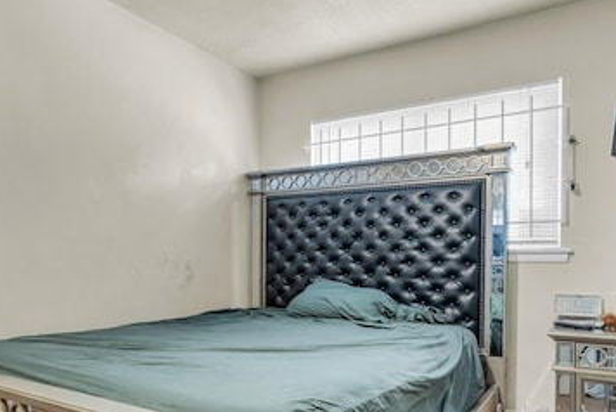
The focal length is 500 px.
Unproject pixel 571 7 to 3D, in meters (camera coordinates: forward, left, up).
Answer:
(3.07, -1.45, 1.08)

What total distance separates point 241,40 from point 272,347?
219 cm

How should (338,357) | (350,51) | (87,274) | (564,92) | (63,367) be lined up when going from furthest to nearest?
1. (350,51)
2. (564,92)
3. (87,274)
4. (338,357)
5. (63,367)

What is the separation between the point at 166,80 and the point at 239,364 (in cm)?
216

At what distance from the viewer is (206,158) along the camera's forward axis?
137 inches

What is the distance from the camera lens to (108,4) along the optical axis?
9.37 ft

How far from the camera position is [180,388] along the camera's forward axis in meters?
1.30

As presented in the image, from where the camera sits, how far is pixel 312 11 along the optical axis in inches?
120

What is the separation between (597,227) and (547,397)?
979 millimetres

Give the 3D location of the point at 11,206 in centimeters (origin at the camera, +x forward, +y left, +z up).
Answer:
(225, 139, -1)

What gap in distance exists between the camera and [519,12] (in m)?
3.16

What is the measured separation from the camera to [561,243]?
2.91 meters

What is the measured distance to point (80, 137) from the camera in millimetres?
2615

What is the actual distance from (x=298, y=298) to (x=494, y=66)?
1837 mm

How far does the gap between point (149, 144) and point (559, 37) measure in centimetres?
244

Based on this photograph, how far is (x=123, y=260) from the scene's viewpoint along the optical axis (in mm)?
2774

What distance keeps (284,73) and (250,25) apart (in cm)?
83

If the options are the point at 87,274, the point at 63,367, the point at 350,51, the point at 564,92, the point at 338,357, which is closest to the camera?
the point at 63,367

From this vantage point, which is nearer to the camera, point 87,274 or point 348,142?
point 87,274

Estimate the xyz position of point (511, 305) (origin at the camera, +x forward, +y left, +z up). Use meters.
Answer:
(2.98, -1.18, -0.60)

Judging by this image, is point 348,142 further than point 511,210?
Yes

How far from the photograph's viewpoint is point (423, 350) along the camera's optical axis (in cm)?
211

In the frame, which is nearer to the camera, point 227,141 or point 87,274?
point 87,274
